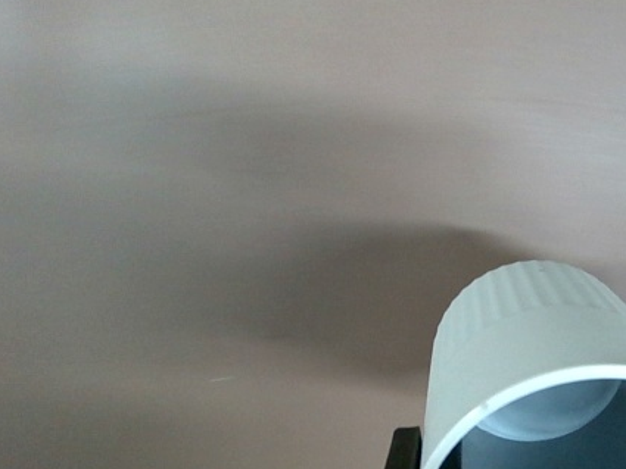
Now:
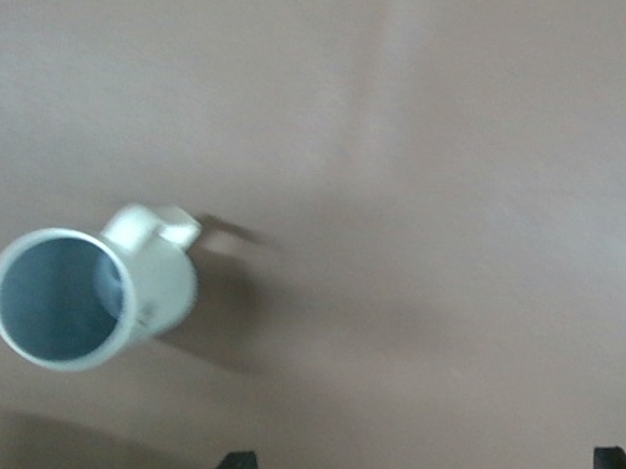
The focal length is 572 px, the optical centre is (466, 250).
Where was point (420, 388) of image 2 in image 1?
[169, 407]
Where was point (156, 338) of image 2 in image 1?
out of view
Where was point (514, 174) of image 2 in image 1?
[262, 77]
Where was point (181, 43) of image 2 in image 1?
out of view
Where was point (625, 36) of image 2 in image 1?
out of view
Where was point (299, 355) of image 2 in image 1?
out of view
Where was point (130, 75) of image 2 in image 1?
out of view
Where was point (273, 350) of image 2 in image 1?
out of view
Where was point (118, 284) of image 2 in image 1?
out of view
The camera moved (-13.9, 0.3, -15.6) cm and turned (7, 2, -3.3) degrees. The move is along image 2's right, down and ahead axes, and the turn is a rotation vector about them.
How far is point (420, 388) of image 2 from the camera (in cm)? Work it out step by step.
In image 1: (169, 407)
Lens distortion: small
With the camera's turn undone = (169, 407) rotated by (-7, -2, 3.3) degrees = (119, 470)
Shift in x = 119 - 420 = -301 px
Pixels from centre = 119 - 466 = -347 px
Depth = (focal length · move right - pixels from centre · move ahead) / shift = (572 · (-13.9) - (-347) · (-15.6)) / (-301) = (-7950.8 - 5413.2) / (-301) = -13364 / (-301) = 44.4 cm
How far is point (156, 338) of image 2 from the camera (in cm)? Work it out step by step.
In image 1: out of view, so can't triangulate
Depth by eye ≈ 43.0 cm
